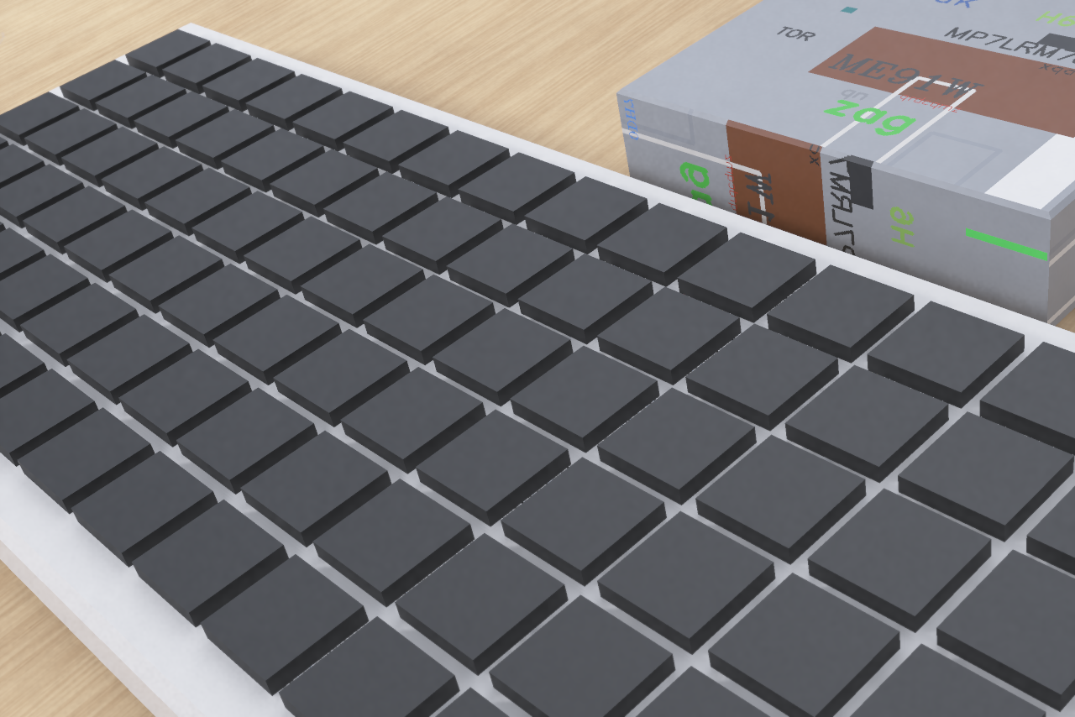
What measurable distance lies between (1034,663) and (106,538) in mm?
129

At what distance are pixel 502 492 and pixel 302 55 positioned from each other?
0.216 m

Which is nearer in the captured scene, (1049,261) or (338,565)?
(338,565)

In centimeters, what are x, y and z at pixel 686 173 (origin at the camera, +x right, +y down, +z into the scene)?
(2.9, -3.6, 27.8)

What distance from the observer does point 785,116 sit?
0.849ft

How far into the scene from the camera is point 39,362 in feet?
0.823

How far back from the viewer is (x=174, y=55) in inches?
13.94

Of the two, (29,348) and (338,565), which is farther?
(29,348)

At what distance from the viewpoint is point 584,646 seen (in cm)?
17.5

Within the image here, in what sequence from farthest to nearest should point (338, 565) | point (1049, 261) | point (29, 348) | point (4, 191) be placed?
point (4, 191) → point (29, 348) → point (1049, 261) → point (338, 565)

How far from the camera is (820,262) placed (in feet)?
0.776

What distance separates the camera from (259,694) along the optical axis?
182mm

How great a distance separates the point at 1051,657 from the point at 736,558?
4.0 centimetres

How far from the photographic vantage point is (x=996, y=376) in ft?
0.674

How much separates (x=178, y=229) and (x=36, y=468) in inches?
2.95

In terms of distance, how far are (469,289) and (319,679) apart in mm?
90

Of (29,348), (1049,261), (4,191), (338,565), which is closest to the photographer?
(338,565)

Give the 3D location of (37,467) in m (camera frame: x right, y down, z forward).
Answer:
(-0.079, 0.017, 0.226)

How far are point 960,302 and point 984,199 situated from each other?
0.018 meters

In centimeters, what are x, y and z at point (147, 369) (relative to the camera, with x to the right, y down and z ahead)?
(-6.6, 0.2, 24.3)

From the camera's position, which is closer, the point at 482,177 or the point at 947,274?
the point at 947,274

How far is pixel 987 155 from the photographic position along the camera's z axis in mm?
235

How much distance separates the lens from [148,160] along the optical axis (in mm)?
308
